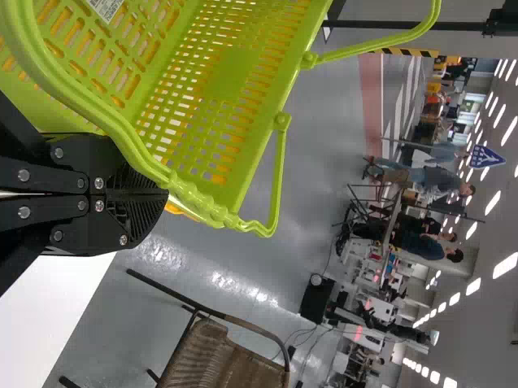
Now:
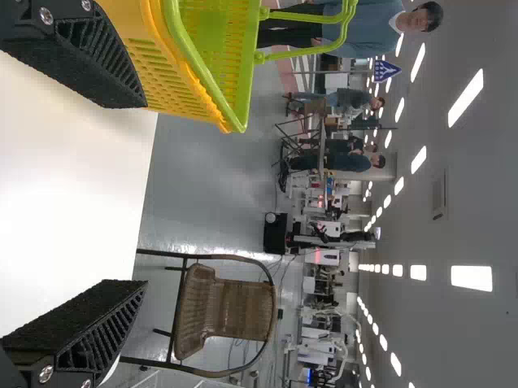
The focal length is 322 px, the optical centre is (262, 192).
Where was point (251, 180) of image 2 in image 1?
[306, 235]
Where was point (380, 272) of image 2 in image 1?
[427, 377]
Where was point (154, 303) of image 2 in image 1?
[157, 341]
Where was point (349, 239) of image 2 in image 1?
[398, 333]
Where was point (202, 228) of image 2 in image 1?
[236, 273]
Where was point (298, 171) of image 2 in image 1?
[359, 238]
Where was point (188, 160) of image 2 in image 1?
hidden
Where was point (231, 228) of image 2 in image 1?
[269, 280]
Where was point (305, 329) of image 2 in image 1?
out of view
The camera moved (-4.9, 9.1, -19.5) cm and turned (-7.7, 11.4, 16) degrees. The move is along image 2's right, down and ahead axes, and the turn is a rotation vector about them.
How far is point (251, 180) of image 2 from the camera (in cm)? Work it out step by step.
Same point in image 1: (306, 235)
Lens distortion: small
Without the rotation = (306, 235) rotated by (7.7, -11.4, -16) degrees = (246, 187)
Parallax in y = 187 - 180 = 7 px, too small to triangulate
Estimated depth ~ 391.6 cm
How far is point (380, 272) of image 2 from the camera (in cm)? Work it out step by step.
Same point in image 1: (427, 377)
Lens distortion: small
Without the rotation = (427, 377) rotated by (7.7, -11.4, -16) degrees = (379, 275)
Parallax in y = 275 - 272 = 3 px, too small to triangulate
Estimated depth ~ 789.4 cm
